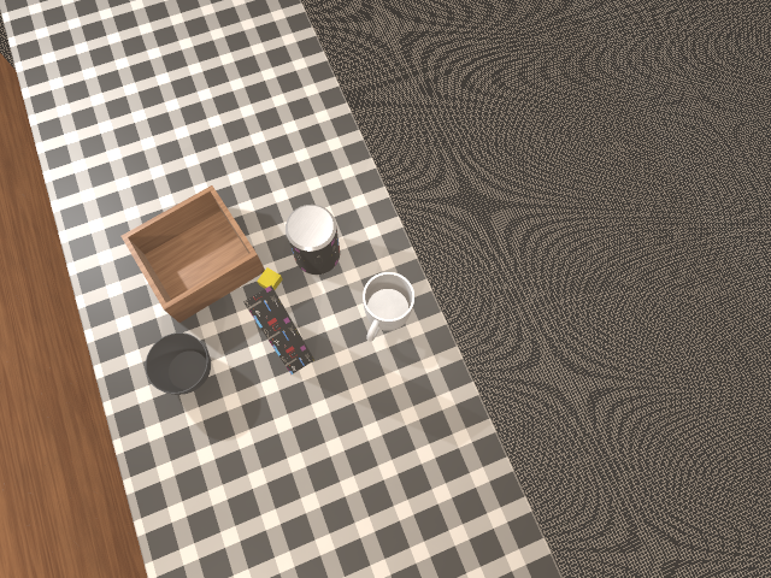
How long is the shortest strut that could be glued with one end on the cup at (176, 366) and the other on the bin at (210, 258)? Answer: Approximately 3 centimeters.
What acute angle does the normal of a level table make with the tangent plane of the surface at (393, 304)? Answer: Approximately 90°.
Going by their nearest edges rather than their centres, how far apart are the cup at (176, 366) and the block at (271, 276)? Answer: Approximately 13 centimeters.
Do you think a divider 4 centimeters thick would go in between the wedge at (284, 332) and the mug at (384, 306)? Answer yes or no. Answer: Yes.
